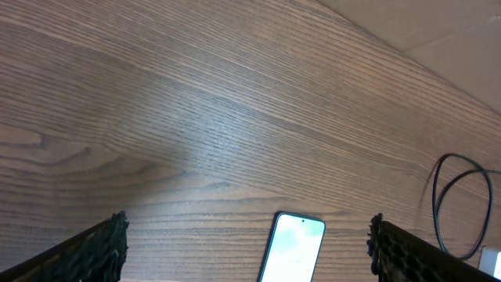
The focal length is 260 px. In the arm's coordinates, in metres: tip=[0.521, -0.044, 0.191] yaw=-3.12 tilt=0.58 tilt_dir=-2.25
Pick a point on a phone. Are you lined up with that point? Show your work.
Phone: pixel (298, 230)
Spot straight below the gripper: (179, 168)
Error right in the image ≈ 0.146 m
Error up in the image ≈ -0.084 m
Image right, in the arm's axes = (cos(yaw), sin(yaw)) = (cos(-3.12), sin(-3.12)) = (-1.000, -0.022)
Image up, in the arm's axes = (-sin(yaw), cos(yaw)) = (0.022, -1.000)
Move = error right × image right + error up × image up = 0.146 × (-1.000, -0.022) + (-0.084) × (0.022, -1.000) = (-0.148, 0.081) m
New position = tip + move = (0.521, -0.044) + (-0.148, 0.081) = (0.373, 0.037) m
Length of the move = √((-0.148)² + 0.081²) = 0.169 m
Lined up (within 0.02 m)? 0.169 ≥ 0.02, so no
